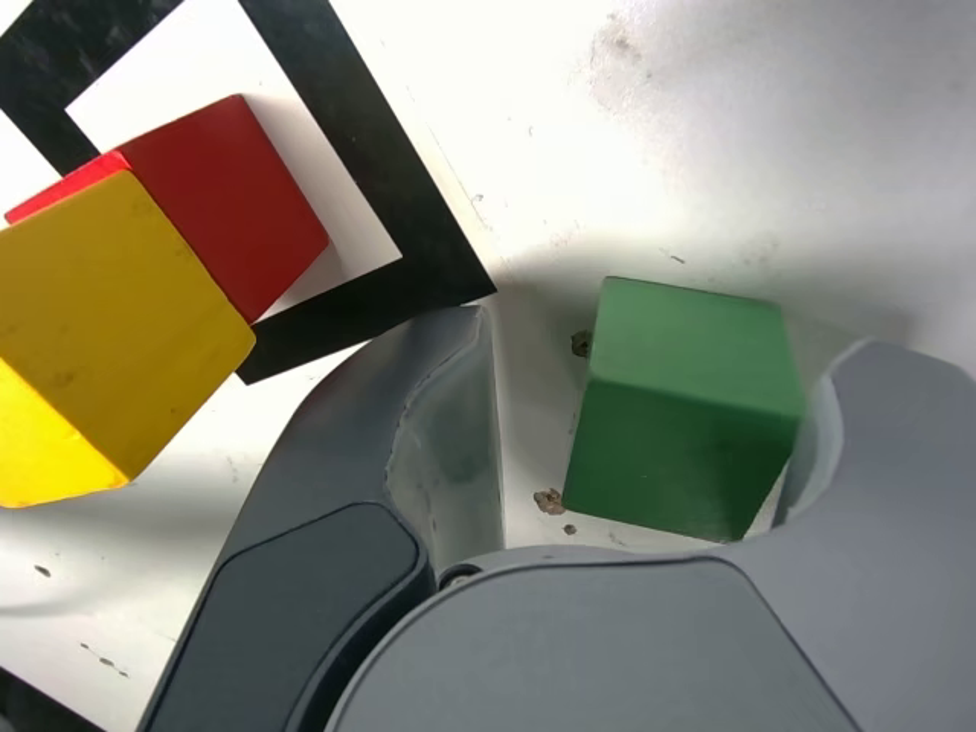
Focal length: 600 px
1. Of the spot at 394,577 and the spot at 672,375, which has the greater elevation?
the spot at 394,577
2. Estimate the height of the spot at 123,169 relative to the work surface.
approximately 1.6 inches
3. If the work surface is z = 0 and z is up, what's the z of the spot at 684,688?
approximately 4.0 inches
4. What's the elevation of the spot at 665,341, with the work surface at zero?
approximately 0.9 inches
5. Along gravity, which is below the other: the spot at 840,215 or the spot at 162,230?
the spot at 840,215
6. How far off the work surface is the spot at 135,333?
approximately 2.4 inches
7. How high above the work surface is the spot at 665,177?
approximately 0.0 inches
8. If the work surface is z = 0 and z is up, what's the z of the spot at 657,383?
approximately 1.5 inches
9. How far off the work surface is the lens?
approximately 5.0 inches
